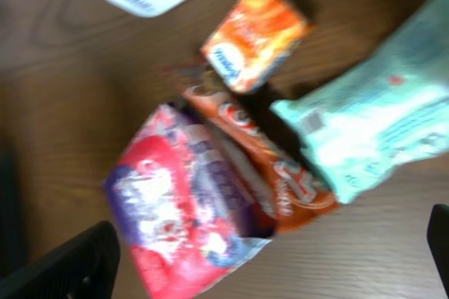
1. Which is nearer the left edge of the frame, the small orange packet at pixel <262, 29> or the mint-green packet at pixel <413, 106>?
the small orange packet
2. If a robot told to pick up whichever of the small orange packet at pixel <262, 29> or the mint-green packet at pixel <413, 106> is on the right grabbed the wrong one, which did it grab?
the small orange packet
